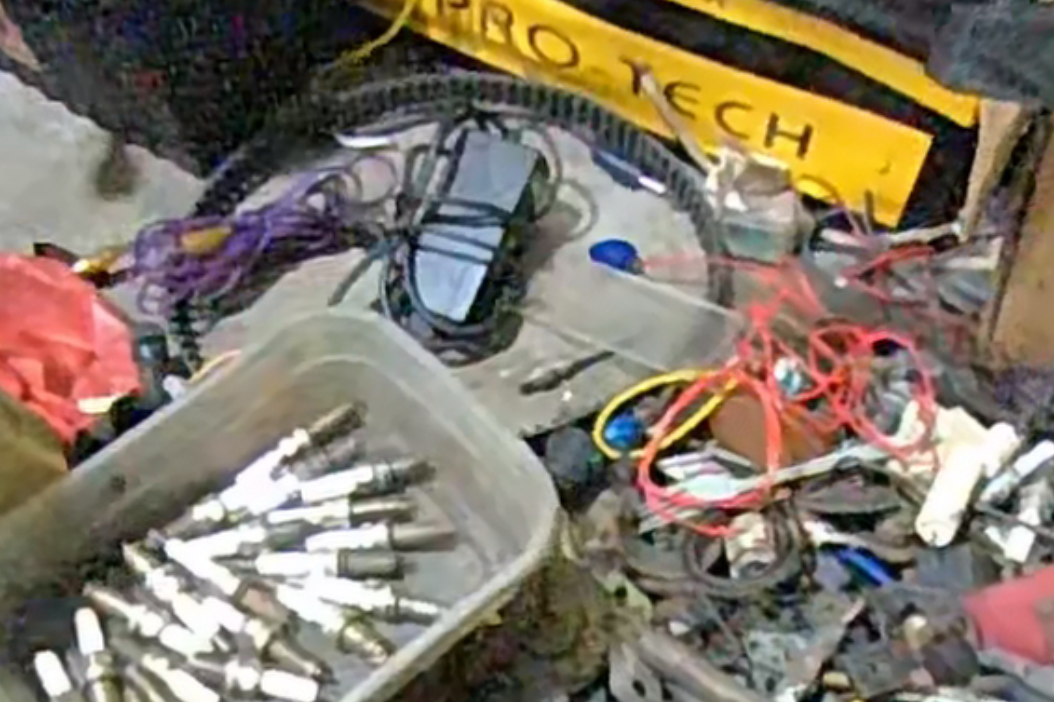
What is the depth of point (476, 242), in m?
0.765
